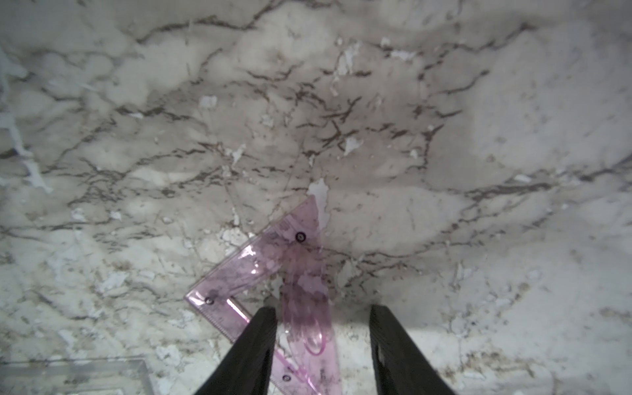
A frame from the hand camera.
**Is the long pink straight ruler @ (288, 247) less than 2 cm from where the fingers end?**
no

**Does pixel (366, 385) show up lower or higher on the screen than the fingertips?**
lower

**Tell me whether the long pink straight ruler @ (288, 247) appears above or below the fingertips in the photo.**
above

